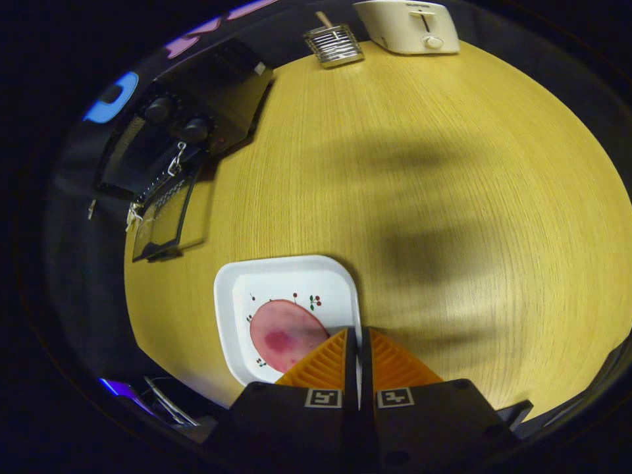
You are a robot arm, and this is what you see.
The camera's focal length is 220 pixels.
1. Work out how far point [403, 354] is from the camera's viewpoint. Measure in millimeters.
approx. 96 mm
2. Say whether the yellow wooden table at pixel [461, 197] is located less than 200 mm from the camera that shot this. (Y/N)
Y
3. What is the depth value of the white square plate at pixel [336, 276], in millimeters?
approx. 165 mm
